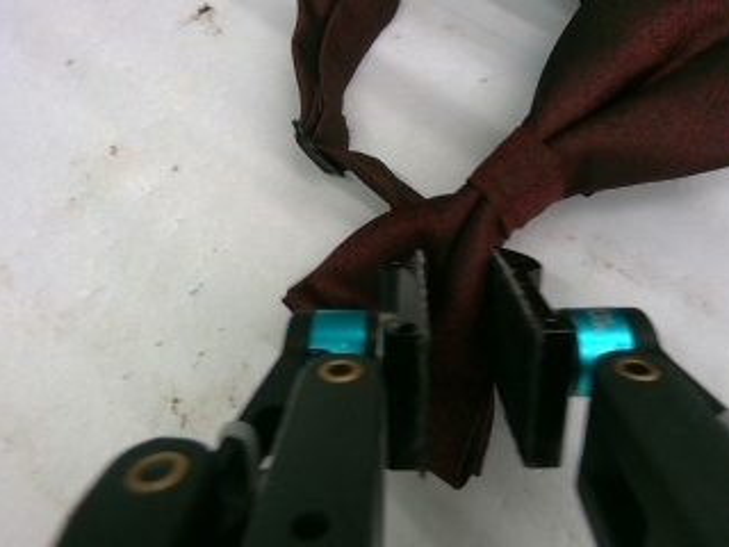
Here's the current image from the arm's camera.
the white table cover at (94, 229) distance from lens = 13.8 centimeters
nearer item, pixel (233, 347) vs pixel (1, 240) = Pixel (233, 347)
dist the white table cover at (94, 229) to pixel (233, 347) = 5.3 centimeters
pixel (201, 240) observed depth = 13.1 centimeters
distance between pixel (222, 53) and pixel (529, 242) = 10.3 centimeters
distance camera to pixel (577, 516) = 9.6 centimeters
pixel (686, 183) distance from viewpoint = 10.9 centimeters
